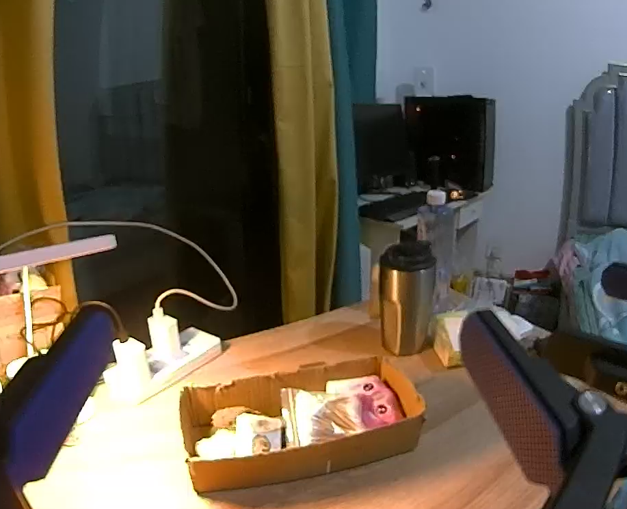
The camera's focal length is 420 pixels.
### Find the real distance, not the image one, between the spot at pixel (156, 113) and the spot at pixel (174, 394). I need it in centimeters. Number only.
81.1

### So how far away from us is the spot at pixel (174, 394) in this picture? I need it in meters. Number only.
0.555

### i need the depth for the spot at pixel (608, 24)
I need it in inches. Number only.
60.2

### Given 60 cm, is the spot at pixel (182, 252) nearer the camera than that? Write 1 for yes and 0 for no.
0

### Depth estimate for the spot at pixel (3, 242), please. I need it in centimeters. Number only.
54.7

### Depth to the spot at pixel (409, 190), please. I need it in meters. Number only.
1.885

